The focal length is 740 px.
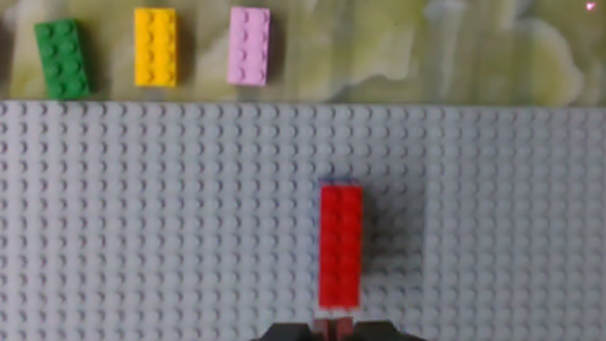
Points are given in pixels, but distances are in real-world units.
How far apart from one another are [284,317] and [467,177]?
0.099m

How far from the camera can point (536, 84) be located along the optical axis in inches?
12.48

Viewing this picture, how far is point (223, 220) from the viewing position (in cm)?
31.8

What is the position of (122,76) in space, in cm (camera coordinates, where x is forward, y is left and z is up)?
(31.3, 7.6, 4.0)

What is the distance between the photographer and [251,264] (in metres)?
0.318

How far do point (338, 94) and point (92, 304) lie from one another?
0.444 feet

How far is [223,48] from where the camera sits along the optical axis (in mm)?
313

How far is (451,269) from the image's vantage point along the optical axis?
32.2cm

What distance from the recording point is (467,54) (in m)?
0.315

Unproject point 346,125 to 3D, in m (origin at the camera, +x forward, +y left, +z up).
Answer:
(0.315, -0.019, 0.019)

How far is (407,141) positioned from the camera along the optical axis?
0.317 metres

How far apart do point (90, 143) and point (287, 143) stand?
8.1 centimetres

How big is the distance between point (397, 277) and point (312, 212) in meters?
0.046

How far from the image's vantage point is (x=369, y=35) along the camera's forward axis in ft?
1.029

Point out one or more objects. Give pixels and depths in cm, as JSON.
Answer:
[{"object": "grey baseplate", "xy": [63, 268], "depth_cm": 31.8}]
